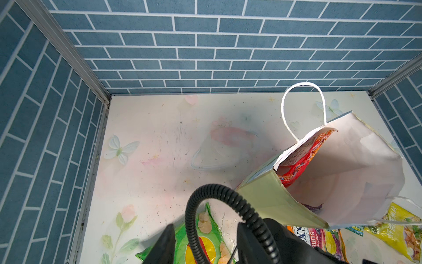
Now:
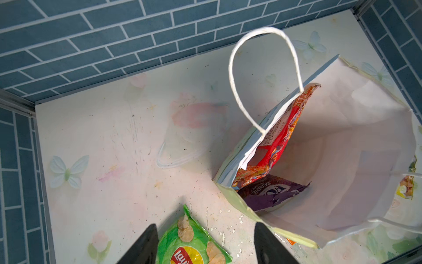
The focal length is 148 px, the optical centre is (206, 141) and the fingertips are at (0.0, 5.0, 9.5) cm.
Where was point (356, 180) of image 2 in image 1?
[360, 202]
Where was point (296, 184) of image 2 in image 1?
[309, 206]
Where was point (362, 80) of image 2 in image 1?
[368, 131]
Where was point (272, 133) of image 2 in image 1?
[295, 157]
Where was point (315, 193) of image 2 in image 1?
[326, 212]
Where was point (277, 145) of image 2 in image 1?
[300, 162]
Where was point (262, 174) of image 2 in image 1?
[288, 179]
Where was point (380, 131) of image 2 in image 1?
[380, 171]
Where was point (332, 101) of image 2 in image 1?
[345, 144]
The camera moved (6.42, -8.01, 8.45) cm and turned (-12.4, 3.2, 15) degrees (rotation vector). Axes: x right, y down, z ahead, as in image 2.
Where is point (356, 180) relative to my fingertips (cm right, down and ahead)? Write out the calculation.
Match in image 1: (360, 202)
Lens distortion: small, but non-square pixels can throw off triangulation
Depth ≈ 20.2 cm
Right of the camera ≈ 20.6 cm
Down from the camera ≈ 5.0 cm
Offset = (right, down, depth) - fingertips = (20.6, 5.0, 20.2) - (0.0, 5.0, 9.5) = (20.6, 0.0, 10.7) cm
Between the fingers? no
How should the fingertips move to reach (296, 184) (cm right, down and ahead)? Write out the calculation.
Match in image 1: (309, 206)
Lens distortion: small, but non-square pixels can throw off triangulation
Depth ≈ 28.7 cm
Right of the camera ≈ 17.5 cm
Down from the camera ≈ 7.9 cm
Offset = (right, down, depth) - fingertips = (17.5, 7.9, 28.7) - (0.0, 5.0, 9.5) = (17.5, 2.9, 19.2) cm
Between the fingers? no
